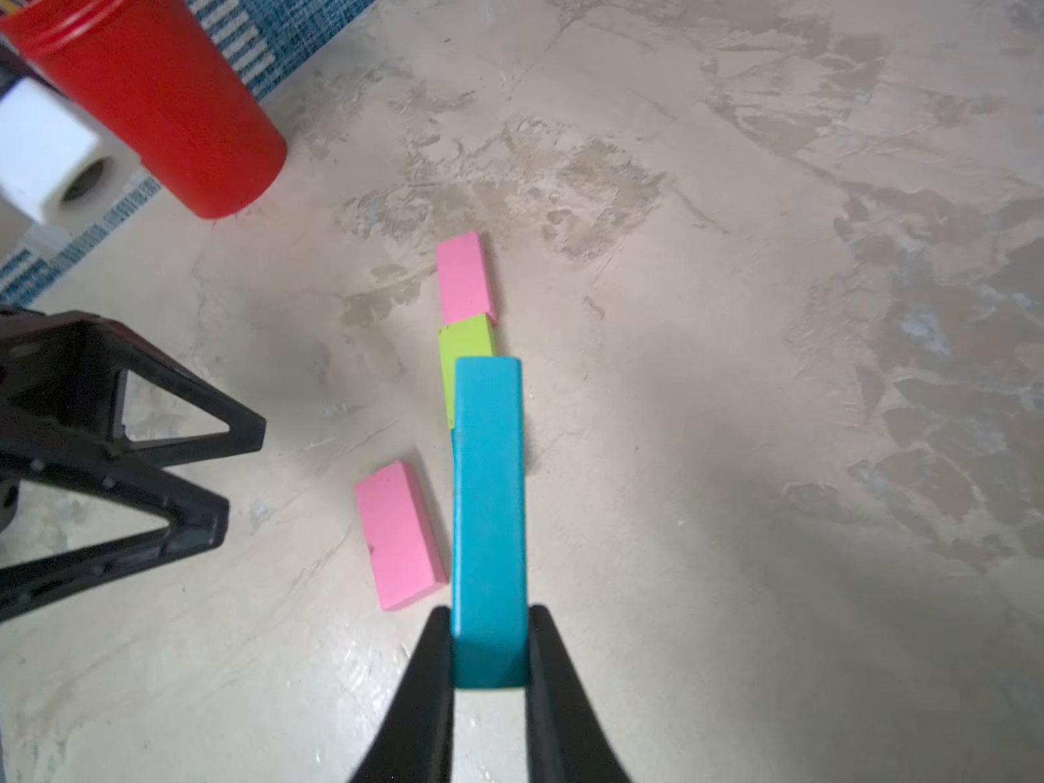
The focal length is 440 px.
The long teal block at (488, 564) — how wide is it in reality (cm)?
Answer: 1.5 cm
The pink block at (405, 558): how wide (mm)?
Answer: 30 mm
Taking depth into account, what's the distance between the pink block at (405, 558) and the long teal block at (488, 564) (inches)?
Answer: 5.0 in
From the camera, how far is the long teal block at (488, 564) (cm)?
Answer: 9.0 cm
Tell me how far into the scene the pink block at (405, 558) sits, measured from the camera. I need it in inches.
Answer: 8.0 in
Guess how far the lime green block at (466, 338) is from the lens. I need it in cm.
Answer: 24.4 cm
